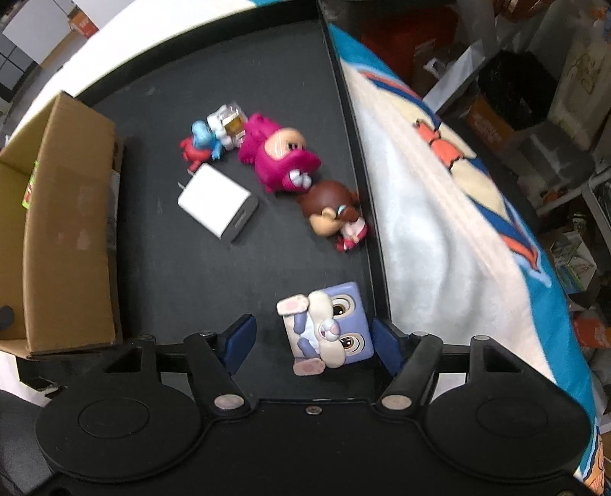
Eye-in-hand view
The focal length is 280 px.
- the depth at the purple cube bunny toy near column 328, row 328? (in cm) Leave out the unit.
= 12.6
- Is the tray near column 213, row 275 nearer the camera than the spot at pixel column 537, row 126, or is it the reverse?
= tray near column 213, row 275
- Give a pixel on the brown-haired doll, and its distance along the optical axis in cm.
= column 335, row 217, 15.9 cm
- Find a white charger. Give the pixel, then the depth in cm.
= column 218, row 204, 18.2 cm
